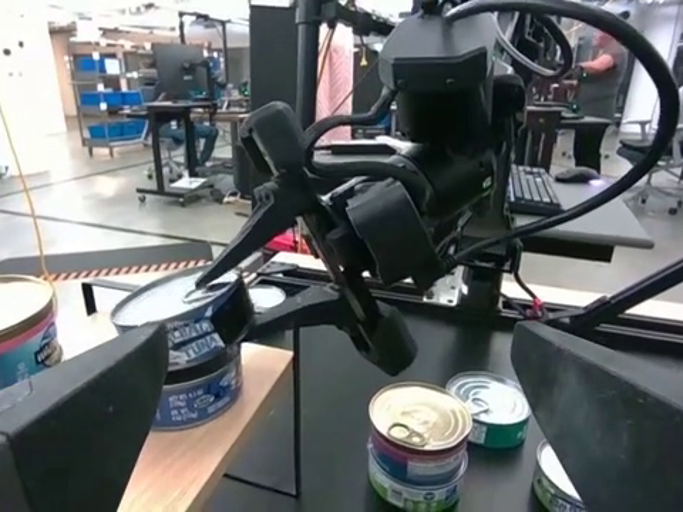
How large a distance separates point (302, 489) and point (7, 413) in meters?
0.399

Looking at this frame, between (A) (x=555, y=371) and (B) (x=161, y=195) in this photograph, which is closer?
(A) (x=555, y=371)

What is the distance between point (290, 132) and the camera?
0.857 feet

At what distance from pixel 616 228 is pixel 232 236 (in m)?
2.910

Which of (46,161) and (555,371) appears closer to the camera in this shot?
(555,371)

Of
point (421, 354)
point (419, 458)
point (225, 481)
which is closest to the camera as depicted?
point (419, 458)

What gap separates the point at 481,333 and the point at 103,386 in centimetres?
65.8

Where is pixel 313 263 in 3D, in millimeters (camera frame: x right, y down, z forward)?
(-55, 15, 881)

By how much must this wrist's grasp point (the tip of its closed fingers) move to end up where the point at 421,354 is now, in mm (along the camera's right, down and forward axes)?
(105, 112, 513)

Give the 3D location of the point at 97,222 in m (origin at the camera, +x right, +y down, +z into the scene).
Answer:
(-2.098, -0.289, 3.782)

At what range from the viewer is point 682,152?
4.137 m

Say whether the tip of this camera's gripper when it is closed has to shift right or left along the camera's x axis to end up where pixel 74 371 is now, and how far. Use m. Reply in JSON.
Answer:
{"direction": "left", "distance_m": 0.045}

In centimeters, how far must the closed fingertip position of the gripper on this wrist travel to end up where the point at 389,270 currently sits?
14.3

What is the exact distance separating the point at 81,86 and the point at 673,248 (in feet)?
20.476

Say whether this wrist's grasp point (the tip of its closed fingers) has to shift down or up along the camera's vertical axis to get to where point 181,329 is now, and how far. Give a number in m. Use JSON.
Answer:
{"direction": "down", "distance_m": 0.022}

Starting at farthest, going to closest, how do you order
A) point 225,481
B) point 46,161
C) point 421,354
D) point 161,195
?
point 46,161 > point 161,195 > point 421,354 > point 225,481

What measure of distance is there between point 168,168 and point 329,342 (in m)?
4.689

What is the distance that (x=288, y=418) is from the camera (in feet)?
1.625

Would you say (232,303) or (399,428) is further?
(399,428)

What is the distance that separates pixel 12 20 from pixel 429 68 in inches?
257.10

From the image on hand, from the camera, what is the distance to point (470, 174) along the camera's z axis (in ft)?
1.007

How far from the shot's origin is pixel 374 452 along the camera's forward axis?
0.397 meters

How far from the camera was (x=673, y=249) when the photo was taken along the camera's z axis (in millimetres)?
3379

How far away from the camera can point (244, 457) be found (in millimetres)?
442

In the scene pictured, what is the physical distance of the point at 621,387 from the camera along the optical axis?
79 mm

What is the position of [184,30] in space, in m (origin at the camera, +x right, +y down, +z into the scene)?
(-1.659, -2.379, 4.720)

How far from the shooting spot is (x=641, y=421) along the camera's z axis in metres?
0.076
